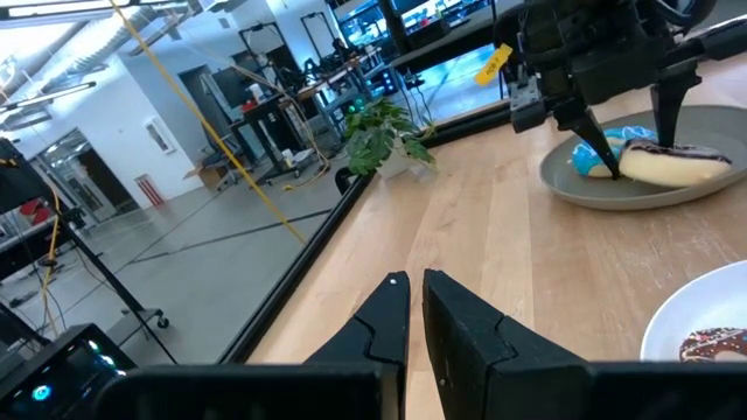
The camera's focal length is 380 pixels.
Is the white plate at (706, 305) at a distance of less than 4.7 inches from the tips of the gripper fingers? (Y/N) N
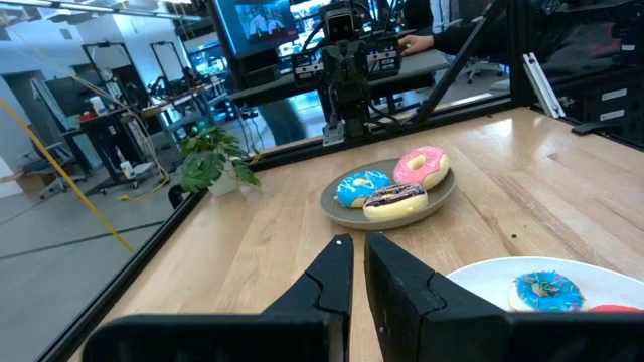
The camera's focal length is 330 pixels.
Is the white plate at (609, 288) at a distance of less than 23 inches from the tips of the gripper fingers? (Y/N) Y
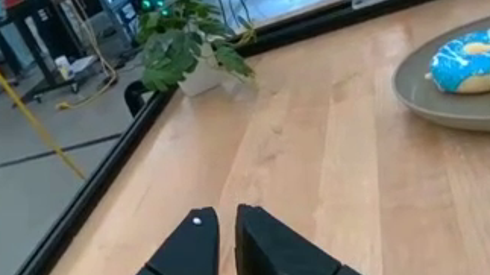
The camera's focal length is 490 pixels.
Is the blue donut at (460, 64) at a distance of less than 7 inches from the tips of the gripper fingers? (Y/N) N
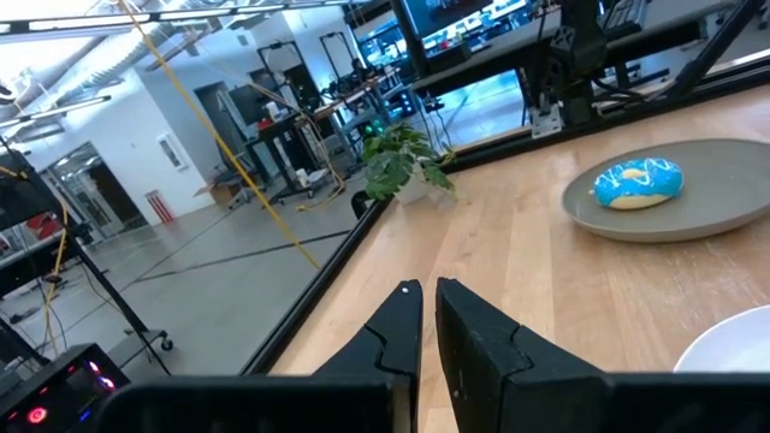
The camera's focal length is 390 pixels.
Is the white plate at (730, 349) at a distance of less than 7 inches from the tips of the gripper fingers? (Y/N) N
